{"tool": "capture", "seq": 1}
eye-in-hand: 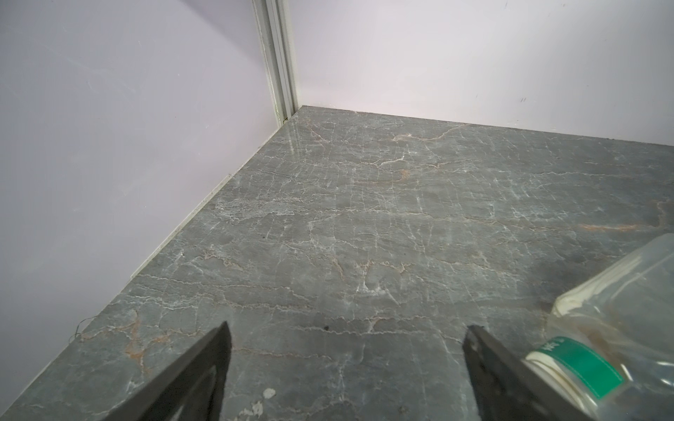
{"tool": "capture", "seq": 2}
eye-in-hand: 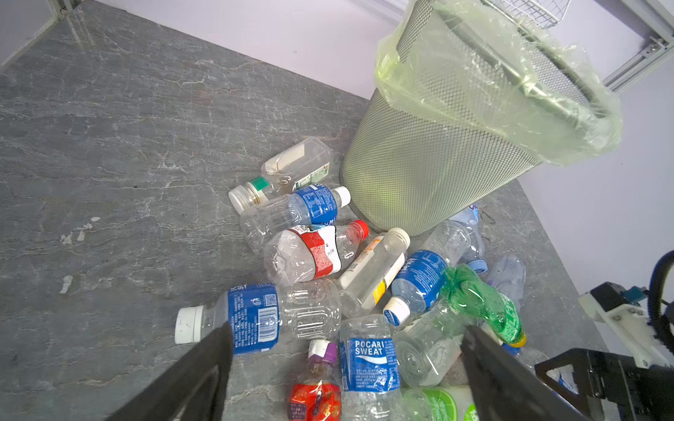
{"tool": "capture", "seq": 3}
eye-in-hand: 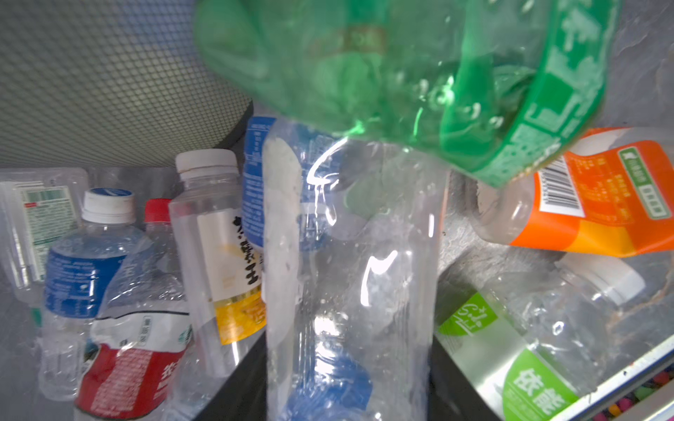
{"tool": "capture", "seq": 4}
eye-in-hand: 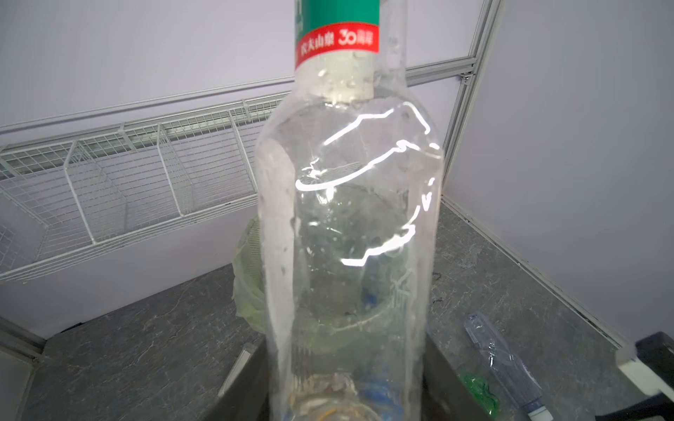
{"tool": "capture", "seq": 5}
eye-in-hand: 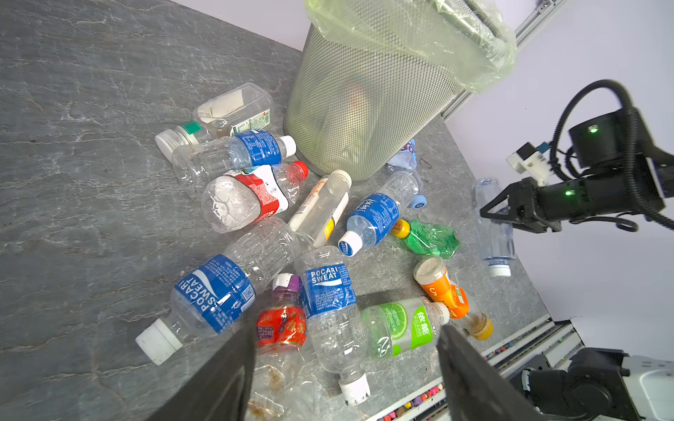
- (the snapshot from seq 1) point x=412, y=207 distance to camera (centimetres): 26.9
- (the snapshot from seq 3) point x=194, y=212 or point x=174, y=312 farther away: point x=174, y=312
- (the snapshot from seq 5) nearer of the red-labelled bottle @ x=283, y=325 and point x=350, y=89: red-labelled bottle @ x=283, y=325
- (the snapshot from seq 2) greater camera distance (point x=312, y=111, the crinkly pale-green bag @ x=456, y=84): point x=312, y=111
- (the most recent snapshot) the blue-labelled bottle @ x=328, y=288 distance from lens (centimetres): 27.8
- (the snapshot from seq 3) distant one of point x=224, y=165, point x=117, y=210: point x=117, y=210
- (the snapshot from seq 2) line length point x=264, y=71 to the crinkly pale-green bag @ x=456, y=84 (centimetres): 44.6
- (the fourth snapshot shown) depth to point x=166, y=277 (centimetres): 60.6
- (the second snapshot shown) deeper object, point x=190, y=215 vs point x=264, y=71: point x=264, y=71
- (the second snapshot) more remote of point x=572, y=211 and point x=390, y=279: point x=572, y=211
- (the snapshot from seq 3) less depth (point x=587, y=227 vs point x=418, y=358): point x=418, y=358
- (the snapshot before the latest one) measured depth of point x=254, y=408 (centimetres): 6.3
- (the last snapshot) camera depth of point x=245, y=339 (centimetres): 8.6
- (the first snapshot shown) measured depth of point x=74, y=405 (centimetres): 15.8
